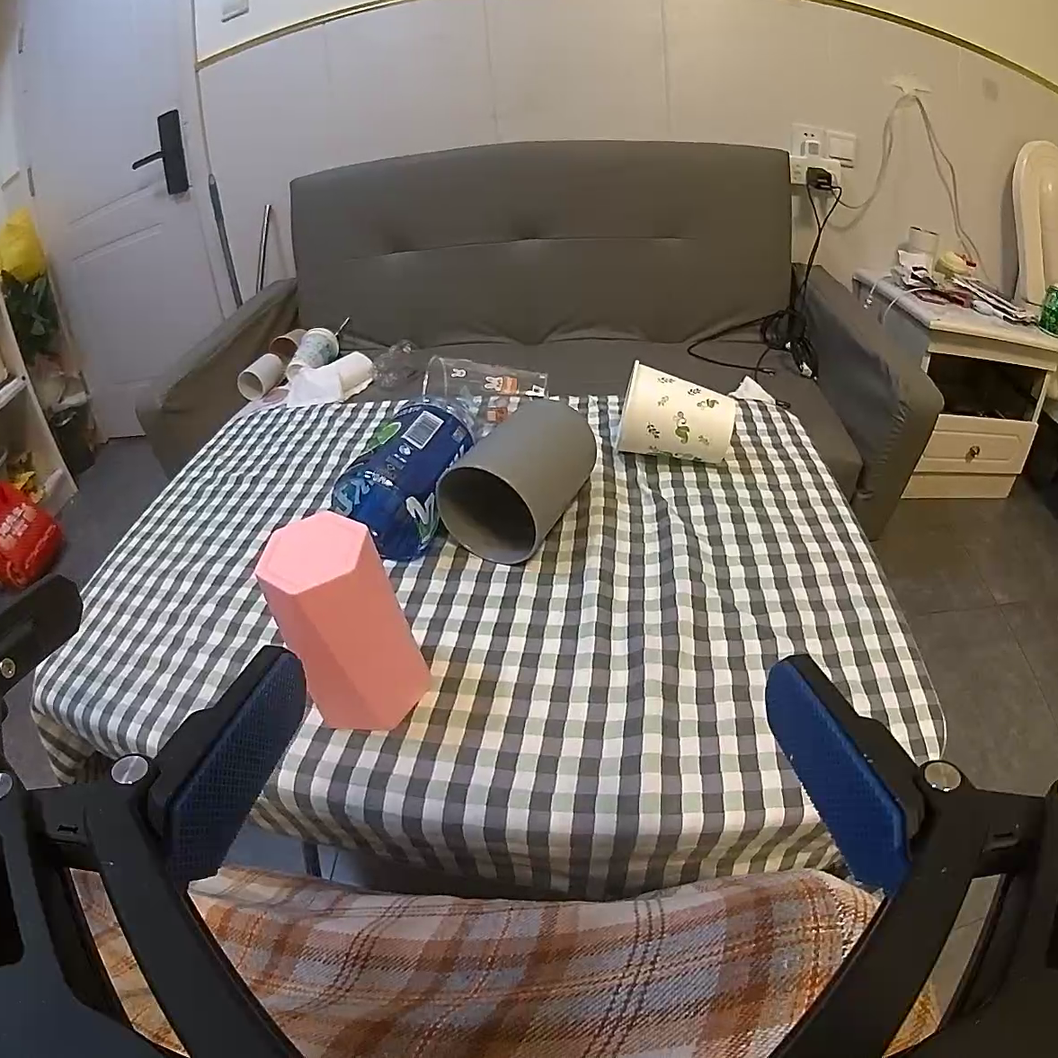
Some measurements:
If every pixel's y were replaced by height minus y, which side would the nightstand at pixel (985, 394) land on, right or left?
Right.
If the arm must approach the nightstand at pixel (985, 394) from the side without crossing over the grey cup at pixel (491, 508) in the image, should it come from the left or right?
Right.
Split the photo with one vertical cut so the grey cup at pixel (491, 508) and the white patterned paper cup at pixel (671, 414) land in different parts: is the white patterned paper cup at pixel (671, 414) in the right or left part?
Right.
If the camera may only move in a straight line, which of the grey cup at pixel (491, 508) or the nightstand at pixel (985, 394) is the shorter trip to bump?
The grey cup.
